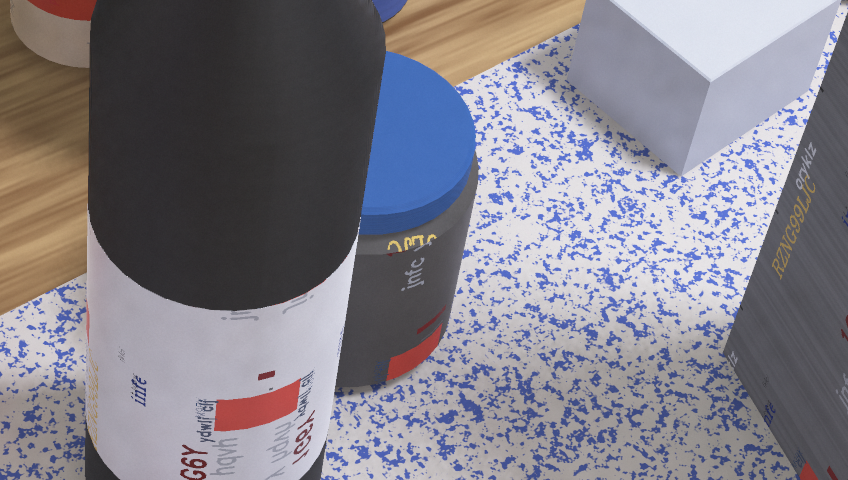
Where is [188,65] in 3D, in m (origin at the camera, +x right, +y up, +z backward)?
(-0.066, 0.049, -0.650)

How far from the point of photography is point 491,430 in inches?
35.05

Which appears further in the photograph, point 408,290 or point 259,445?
point 408,290

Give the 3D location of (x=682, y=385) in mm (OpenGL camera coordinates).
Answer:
(103, -58, -915)

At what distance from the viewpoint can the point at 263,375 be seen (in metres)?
0.75

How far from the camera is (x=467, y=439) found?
2.908ft

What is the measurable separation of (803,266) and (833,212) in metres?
0.04

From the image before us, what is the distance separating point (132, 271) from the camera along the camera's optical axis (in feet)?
2.35

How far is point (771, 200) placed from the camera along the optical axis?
984mm

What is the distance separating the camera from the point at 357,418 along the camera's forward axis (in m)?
0.89

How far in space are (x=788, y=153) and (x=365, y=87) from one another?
37.3 centimetres

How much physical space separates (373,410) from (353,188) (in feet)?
0.66

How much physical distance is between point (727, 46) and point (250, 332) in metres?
0.31

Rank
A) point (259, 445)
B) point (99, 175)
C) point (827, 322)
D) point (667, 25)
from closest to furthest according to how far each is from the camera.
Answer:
point (99, 175) → point (259, 445) → point (827, 322) → point (667, 25)

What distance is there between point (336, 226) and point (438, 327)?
18.8 cm

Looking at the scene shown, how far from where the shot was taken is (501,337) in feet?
3.02

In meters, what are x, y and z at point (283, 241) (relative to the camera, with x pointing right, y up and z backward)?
(-0.043, 0.000, -0.697)

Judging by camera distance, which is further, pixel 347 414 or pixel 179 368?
pixel 347 414

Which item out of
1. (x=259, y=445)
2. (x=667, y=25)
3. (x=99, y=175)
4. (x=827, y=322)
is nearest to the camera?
(x=99, y=175)

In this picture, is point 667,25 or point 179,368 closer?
point 179,368

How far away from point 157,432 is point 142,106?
6.04 inches

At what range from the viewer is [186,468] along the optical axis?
0.79m

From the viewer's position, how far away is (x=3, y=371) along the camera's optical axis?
0.88m
